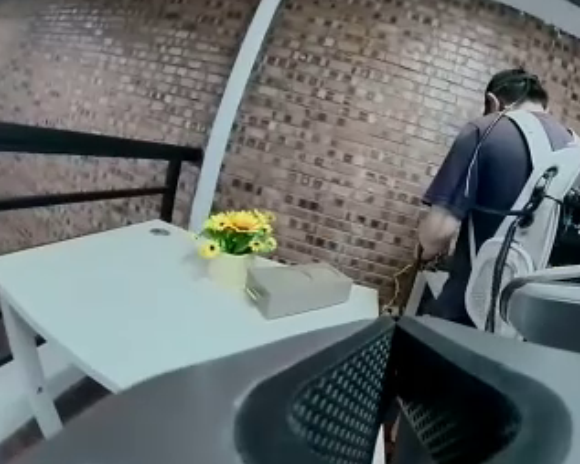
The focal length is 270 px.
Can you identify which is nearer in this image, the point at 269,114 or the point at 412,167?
the point at 412,167

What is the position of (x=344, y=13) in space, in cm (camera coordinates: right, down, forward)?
(22.2, -122.8, 127.0)

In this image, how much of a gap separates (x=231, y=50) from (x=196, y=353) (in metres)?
1.637

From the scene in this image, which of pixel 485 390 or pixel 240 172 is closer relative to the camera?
pixel 485 390

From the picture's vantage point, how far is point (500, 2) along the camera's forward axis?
0.951 m

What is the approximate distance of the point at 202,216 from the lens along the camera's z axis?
1.566 metres

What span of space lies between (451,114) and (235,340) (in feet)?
4.632

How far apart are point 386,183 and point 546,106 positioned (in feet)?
2.943

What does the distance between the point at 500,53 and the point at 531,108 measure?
0.946 metres

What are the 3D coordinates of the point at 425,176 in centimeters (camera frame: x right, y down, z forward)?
(69.8, -28.8, 131.3)

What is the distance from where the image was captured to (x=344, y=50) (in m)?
1.312

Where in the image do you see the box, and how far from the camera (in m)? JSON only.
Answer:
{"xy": [299, 291], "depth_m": 0.637}

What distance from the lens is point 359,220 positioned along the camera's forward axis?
4.811ft

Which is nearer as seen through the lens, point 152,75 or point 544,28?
point 544,28

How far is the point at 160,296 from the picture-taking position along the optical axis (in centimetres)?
61.7

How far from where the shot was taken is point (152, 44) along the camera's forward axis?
1.672 metres

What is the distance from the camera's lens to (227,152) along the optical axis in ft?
5.315

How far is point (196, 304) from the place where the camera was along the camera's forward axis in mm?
625
